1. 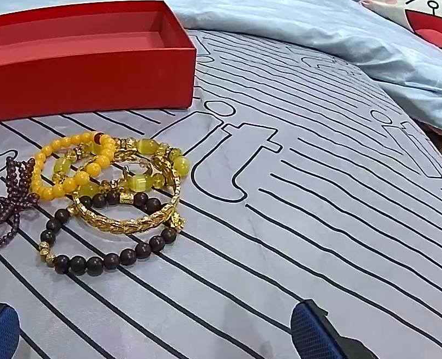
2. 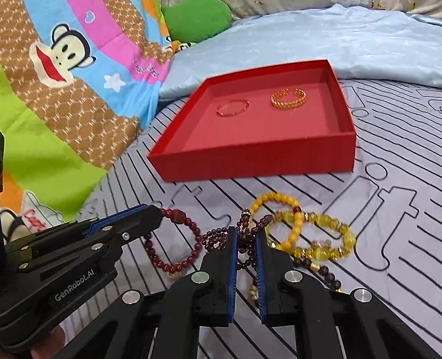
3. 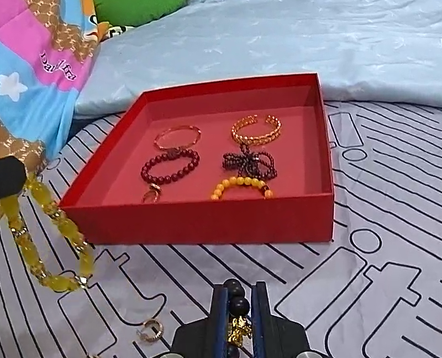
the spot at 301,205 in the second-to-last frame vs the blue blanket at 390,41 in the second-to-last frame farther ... the blue blanket at 390,41 in the second-to-last frame
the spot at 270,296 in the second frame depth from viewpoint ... 72 mm
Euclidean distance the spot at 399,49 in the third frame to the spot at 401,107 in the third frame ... 171 mm
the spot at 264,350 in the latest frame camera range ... 81 mm
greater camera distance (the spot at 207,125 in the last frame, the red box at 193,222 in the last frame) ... the spot at 207,125 in the last frame
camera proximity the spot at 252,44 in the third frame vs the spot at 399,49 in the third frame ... the spot at 399,49 in the third frame
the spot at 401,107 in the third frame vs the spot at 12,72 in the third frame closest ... the spot at 401,107 in the third frame
